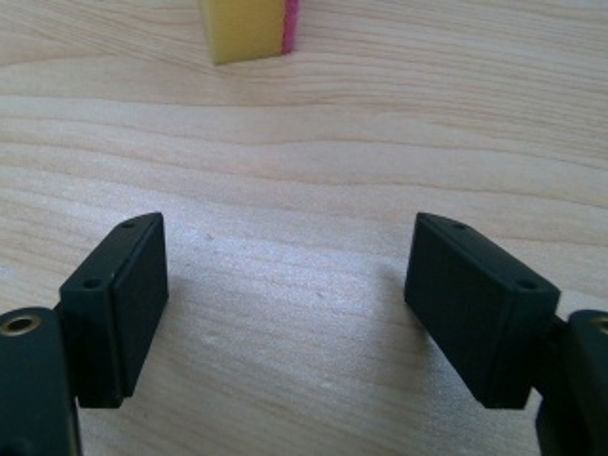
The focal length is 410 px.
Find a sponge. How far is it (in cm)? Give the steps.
Pixel: (249, 29)
Endpoints: (206, 32), (293, 32)
Apparent size = 293 - 206 = 87 px
Physical size: about 3.0 cm
Depth = focal length * physical size / apparent size = 410 * 3.0 / 87 = 14.1 cm
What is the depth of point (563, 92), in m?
0.143
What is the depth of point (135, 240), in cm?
8.1
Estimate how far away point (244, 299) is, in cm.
10.7
